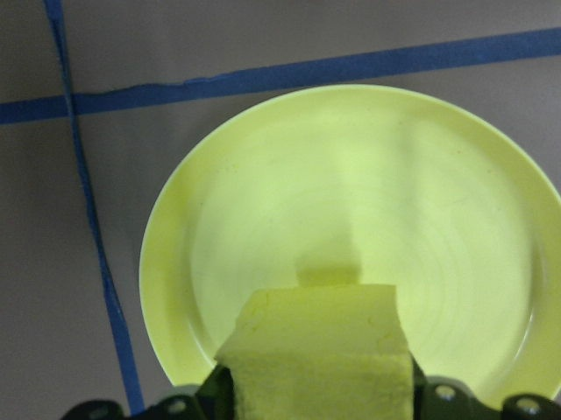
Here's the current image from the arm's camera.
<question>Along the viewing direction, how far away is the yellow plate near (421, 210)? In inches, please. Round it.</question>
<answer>About 7 inches from the camera.</answer>
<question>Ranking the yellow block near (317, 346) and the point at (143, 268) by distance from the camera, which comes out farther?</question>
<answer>It's the point at (143, 268).</answer>
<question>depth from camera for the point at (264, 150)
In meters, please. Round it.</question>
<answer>Its depth is about 0.18 meters.</answer>
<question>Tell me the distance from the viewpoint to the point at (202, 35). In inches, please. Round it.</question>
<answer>It's about 7 inches away.</answer>
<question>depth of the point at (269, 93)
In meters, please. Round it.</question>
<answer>Depth: 0.18 meters.</answer>
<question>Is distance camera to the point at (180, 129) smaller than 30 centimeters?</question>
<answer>Yes</answer>
